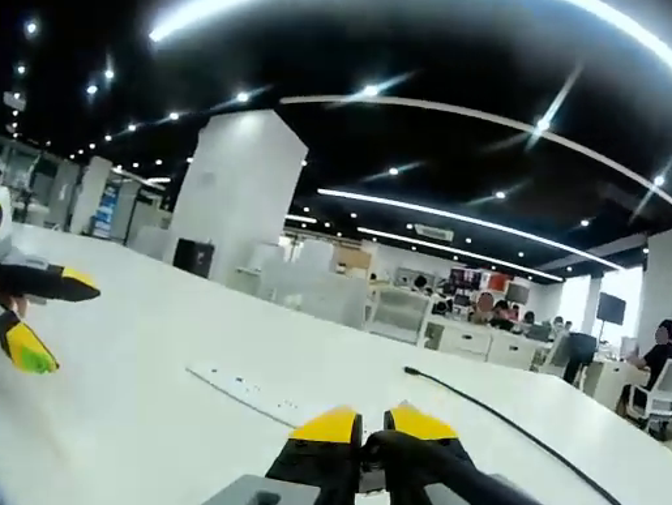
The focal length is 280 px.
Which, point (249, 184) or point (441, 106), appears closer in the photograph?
point (441, 106)

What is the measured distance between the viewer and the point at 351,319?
1.10 metres

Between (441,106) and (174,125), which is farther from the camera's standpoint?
(174,125)

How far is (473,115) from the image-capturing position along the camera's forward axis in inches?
84.55

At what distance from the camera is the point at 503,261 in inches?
190.93

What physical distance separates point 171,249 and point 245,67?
229.8 cm

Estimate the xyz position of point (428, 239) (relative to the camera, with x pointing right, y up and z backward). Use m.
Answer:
(1.716, 0.259, -4.951)

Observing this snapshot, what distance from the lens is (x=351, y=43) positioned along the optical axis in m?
2.07

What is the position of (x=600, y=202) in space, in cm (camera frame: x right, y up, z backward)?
(383.9, 87.3, -262.2)

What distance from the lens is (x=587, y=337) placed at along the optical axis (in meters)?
1.33

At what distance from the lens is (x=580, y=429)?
241mm

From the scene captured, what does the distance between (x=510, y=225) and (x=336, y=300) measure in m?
4.87

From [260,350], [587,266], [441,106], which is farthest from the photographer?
[587,266]

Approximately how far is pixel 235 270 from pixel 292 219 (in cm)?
259.3

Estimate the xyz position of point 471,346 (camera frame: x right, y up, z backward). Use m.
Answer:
(1.034, -0.716, -1.850)

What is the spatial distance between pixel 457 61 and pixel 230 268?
302.3 centimetres

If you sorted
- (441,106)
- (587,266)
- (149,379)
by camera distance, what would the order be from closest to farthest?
1. (149,379)
2. (441,106)
3. (587,266)

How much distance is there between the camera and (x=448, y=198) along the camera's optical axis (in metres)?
4.70

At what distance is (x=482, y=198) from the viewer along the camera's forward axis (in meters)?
4.23

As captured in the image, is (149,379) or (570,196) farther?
(570,196)

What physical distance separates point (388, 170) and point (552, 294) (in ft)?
13.66

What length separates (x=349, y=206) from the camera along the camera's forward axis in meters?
5.14

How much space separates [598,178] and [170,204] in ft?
18.18
